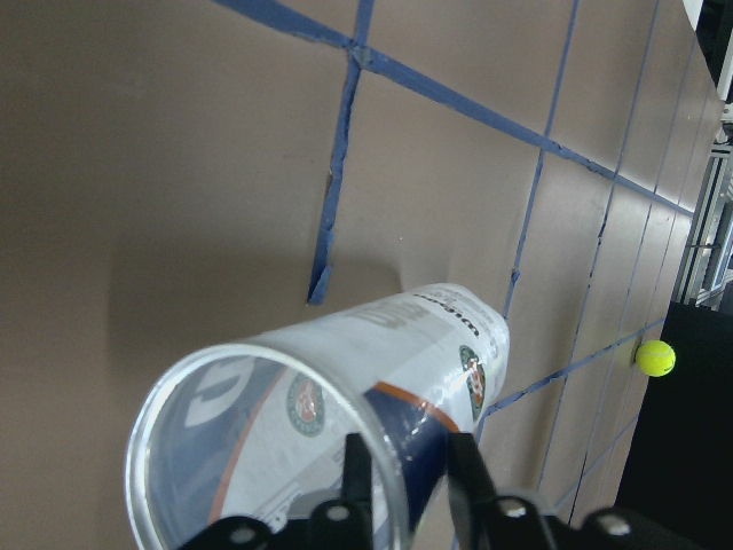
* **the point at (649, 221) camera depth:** 0.822 meters
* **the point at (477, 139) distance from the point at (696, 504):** 1.287 meters
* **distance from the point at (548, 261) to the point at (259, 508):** 0.400 meters
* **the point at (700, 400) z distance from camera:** 1.260 meters
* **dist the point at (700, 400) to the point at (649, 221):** 0.680 meters
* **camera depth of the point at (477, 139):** 0.347 meters
